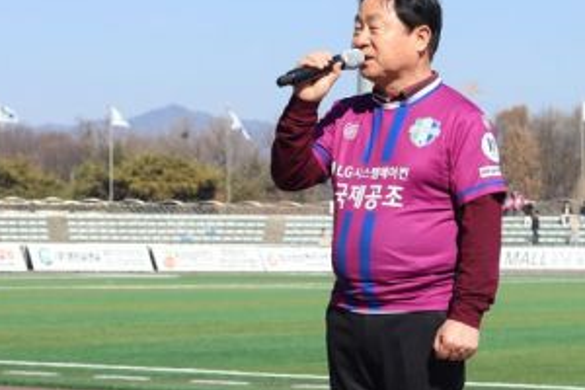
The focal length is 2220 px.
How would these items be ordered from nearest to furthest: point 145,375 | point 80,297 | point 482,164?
point 482,164
point 145,375
point 80,297

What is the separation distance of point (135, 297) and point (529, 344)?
53.0 ft

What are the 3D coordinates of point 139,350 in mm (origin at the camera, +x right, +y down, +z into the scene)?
(-1681, 1704, 24486)

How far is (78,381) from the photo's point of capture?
19.3m

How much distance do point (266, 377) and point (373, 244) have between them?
13120 millimetres

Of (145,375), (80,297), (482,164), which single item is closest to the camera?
(482,164)

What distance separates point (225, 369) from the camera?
21.2 metres

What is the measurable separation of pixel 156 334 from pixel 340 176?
21.1 meters

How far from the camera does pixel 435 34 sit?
7.02 metres

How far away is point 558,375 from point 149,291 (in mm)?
24603

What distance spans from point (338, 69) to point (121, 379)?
13.0 metres

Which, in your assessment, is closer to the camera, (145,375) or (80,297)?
(145,375)

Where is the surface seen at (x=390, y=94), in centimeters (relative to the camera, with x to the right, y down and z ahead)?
(31, -32, 701)

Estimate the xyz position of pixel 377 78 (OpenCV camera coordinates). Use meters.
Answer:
(0.27, -0.36, 6.97)

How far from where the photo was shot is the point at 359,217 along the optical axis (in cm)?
691

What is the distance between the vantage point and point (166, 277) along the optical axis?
54.9 metres

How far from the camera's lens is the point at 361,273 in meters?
6.88

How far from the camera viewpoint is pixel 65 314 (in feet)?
110

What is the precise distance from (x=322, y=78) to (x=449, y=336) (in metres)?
0.90

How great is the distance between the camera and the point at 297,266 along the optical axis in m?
62.5

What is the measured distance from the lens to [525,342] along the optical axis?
26177 mm

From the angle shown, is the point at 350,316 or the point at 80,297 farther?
the point at 80,297

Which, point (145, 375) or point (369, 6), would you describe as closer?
point (369, 6)
